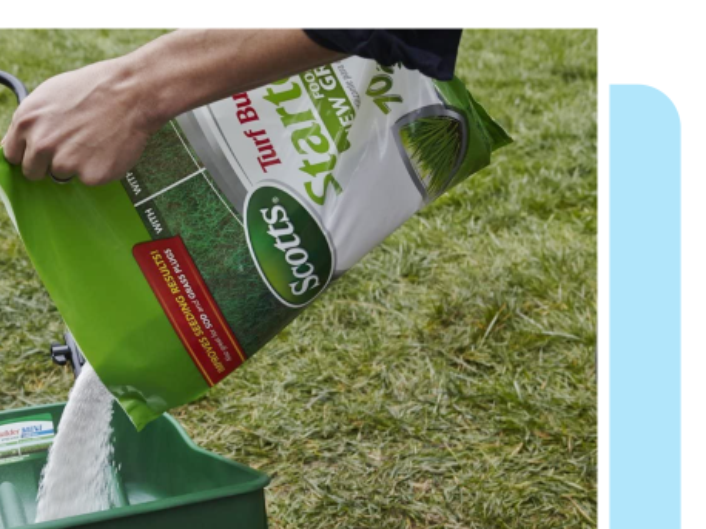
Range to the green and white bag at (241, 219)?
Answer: 1.91 m
